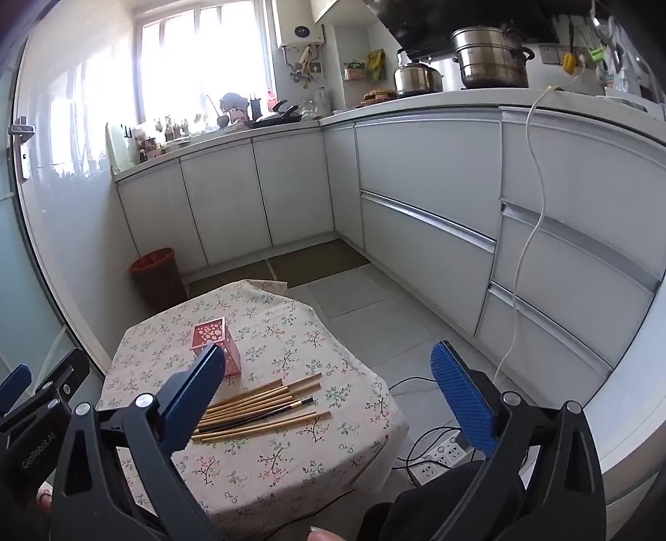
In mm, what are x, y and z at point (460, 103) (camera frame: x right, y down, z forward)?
(311, -403, 444)

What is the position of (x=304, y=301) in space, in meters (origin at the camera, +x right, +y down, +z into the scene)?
(-0.105, 0.118, 1.124)

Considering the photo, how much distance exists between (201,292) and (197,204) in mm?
479

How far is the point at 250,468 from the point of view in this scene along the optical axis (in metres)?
0.300

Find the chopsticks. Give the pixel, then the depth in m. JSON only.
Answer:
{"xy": [262, 410], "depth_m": 0.398}

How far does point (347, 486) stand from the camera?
34.7cm

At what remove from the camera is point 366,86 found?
138.5cm

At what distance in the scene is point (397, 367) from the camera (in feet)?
2.459

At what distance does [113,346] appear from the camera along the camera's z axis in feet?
2.280

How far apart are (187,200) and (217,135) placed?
0.681m

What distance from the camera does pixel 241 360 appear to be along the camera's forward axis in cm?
51.5

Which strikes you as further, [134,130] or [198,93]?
[198,93]

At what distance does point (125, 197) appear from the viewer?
1.003 meters

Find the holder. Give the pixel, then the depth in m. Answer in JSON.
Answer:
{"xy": [231, 358], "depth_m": 0.460}

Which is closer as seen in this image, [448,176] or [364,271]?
[448,176]

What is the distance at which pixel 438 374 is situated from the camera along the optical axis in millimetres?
104

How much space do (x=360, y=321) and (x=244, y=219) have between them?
85.4 cm

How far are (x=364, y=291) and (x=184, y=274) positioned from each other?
1.033 meters
